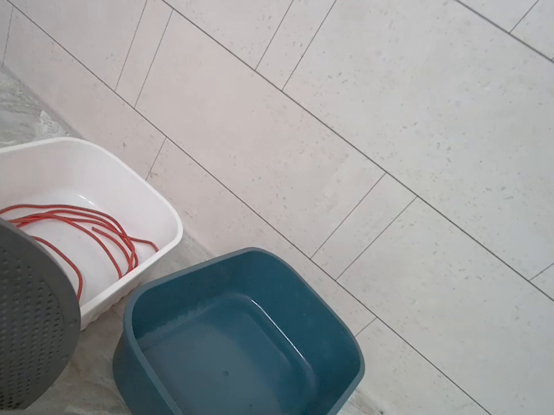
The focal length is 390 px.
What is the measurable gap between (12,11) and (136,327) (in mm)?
515

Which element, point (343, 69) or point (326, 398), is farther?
point (343, 69)

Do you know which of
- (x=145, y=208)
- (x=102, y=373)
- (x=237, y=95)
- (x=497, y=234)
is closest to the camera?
(x=102, y=373)

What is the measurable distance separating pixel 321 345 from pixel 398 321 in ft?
0.327

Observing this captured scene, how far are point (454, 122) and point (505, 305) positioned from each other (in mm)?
176

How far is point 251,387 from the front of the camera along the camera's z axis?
14.48 inches

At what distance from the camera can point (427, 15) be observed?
16.15 inches

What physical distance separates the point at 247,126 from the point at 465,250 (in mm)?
257

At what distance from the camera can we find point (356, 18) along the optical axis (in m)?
0.425

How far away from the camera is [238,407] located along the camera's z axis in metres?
0.340

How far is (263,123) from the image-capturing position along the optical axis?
1.549 ft

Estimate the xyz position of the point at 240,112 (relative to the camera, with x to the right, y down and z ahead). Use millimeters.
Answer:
(-48, -101, 476)

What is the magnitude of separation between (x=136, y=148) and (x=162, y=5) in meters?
0.166

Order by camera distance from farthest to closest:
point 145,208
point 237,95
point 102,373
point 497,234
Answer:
point 237,95 > point 497,234 > point 145,208 > point 102,373

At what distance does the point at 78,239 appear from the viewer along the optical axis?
0.362 m

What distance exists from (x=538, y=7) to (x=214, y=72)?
283 millimetres

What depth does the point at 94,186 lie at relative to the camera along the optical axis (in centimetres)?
40.9

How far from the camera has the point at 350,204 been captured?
1.524 ft

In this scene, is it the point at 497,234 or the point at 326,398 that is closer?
the point at 326,398

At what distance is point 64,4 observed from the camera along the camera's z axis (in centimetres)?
51.0

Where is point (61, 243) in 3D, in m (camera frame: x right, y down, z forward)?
(-0.213, 0.032, 0.346)

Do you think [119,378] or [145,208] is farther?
[145,208]

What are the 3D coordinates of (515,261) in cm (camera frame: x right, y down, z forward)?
(21.6, 5.3, 43.4)
